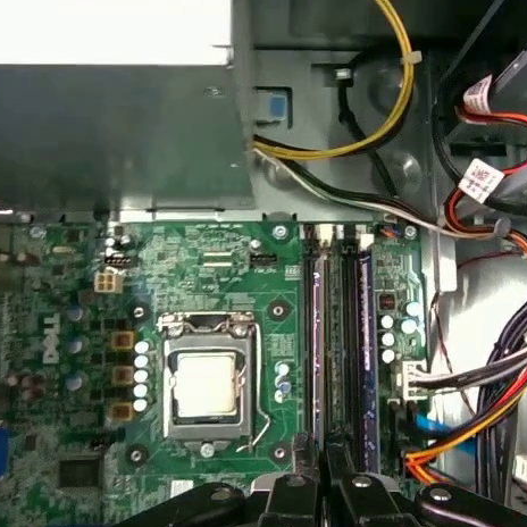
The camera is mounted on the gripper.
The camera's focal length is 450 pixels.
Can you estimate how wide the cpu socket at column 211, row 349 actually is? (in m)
The cpu socket at column 211, row 349: about 0.046 m.
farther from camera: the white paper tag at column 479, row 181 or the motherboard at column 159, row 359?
Farther: the motherboard
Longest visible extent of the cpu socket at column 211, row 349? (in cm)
That's around 6.7 cm.
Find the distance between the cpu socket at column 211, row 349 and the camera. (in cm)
Approximately 23.8 cm.
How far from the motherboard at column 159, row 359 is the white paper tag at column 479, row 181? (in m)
Around 0.179 m.
